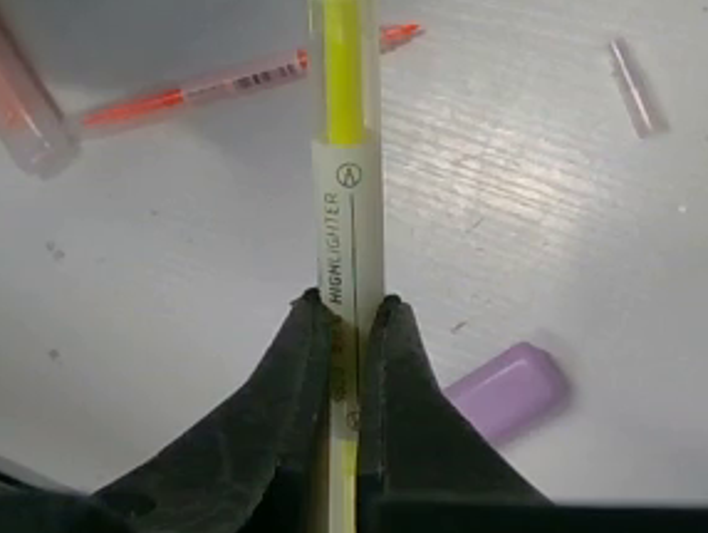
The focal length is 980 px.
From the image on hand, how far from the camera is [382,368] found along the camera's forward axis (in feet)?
0.37

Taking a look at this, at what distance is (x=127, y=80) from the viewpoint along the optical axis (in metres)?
0.38

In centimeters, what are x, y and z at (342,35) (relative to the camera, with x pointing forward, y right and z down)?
(12.1, -0.1, -2.9)

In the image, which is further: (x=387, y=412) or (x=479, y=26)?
(x=479, y=26)

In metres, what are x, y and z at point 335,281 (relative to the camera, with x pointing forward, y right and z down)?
(0.135, -0.002, 0.002)

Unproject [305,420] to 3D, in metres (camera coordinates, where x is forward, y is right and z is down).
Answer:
(0.098, -0.005, 0.015)

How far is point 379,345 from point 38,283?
0.968 ft

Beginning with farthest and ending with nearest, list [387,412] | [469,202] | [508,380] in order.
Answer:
[469,202] > [508,380] > [387,412]

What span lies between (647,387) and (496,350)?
0.05m

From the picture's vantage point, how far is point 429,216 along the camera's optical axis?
1.122 ft

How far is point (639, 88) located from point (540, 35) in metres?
0.04

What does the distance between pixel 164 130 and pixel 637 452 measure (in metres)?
0.21

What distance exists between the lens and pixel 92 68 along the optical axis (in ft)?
1.27

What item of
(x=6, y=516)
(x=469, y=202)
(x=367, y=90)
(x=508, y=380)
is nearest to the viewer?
(x=6, y=516)

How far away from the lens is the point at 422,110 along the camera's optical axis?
0.34 metres

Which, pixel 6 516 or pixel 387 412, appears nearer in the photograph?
pixel 6 516

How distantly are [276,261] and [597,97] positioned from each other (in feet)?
0.42

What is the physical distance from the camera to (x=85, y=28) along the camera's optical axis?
38.8 centimetres

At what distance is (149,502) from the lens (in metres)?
0.08

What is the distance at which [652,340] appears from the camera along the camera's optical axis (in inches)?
12.49

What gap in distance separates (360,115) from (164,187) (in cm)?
25.9

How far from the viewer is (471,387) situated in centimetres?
32.0
